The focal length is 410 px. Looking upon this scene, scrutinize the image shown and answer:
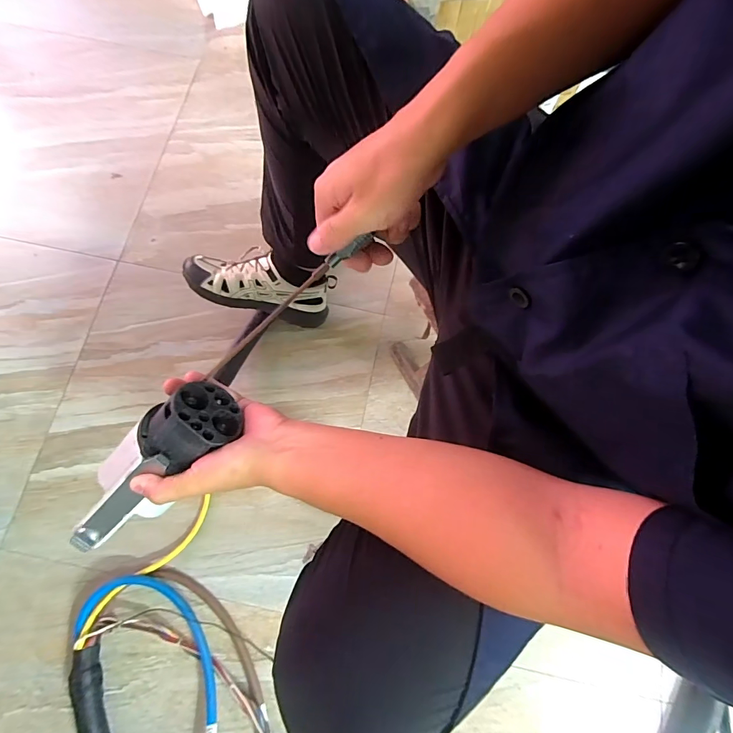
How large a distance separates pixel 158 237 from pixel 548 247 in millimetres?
934

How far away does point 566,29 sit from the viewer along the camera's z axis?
9.56 inches

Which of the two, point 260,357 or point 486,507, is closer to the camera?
point 486,507

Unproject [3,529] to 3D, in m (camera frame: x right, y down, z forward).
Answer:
(-0.687, 0.308, 0.771)

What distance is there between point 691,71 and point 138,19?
147.8cm

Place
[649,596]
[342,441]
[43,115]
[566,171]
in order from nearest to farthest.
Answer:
[649,596] < [566,171] < [342,441] < [43,115]

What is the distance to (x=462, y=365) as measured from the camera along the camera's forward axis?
0.378 meters

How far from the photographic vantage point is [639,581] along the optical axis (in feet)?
0.679

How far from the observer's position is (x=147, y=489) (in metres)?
0.327

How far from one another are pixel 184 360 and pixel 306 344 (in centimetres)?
25.9

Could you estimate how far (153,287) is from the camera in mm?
898

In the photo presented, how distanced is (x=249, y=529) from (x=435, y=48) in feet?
2.569

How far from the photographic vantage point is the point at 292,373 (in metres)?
0.852

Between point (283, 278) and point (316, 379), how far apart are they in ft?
0.733

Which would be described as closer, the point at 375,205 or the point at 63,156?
the point at 375,205

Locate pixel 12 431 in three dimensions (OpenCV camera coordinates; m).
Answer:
(-0.713, 0.131, 0.821)

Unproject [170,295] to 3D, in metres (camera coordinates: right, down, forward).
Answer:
(-0.430, -0.155, 0.894)

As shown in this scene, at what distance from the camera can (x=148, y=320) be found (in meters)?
0.877

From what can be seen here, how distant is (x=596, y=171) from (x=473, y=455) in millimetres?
197

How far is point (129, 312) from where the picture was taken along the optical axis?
879 mm

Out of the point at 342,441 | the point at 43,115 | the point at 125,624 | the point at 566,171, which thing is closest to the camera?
the point at 566,171

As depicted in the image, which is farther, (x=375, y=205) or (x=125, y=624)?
(x=125, y=624)

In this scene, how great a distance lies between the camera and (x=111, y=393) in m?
0.841
